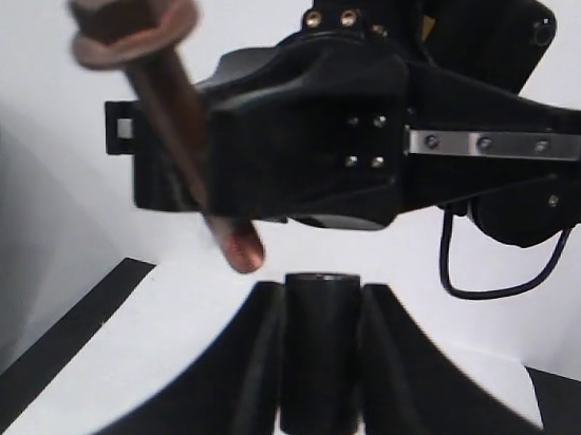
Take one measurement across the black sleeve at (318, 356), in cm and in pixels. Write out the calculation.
True span ≈ 1.5 cm
Edges: (283, 356), (357, 358)
Apparent span = √((357 − 283)² + (358 − 356)²) = 74 px
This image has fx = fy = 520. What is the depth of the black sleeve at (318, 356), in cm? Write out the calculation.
Distance from the camera = focal length × true span ÷ apparent span = 520 × 1.5 ÷ 74 = 10.5 cm
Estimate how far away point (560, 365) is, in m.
0.76
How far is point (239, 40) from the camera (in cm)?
64.2
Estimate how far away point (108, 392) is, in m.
0.57
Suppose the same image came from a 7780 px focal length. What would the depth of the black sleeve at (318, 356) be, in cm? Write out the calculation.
Distance from the camera = focal length × true span ÷ apparent span = 7780 × 1.5 ÷ 74 = 157.7 cm
